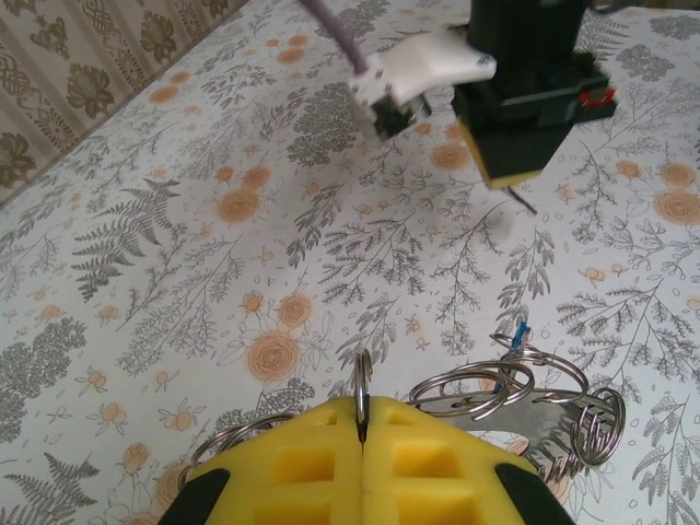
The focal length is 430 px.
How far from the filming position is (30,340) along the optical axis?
36.8 centimetres

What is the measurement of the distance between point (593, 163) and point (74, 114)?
62.8cm

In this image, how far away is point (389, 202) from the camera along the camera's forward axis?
0.406 meters

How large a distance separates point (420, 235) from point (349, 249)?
0.064 metres

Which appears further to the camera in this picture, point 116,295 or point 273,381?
point 116,295

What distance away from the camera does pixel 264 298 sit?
1.185 ft

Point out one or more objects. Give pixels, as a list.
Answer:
- keyring (481, 387)

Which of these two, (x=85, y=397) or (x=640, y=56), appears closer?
(x=85, y=397)

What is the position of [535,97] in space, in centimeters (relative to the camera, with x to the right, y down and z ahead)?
(8.9, -8.1, 20.6)

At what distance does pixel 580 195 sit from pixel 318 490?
0.393 metres

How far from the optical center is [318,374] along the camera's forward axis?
31.5 cm

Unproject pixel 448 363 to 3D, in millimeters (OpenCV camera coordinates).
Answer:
(69, 72, 307)

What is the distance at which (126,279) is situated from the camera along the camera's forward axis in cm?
39.4

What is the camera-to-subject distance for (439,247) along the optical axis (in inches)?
14.48

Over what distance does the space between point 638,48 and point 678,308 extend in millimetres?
354

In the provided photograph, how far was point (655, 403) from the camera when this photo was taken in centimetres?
27.3

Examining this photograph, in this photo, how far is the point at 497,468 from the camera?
6.3cm

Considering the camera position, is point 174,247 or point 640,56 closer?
point 174,247
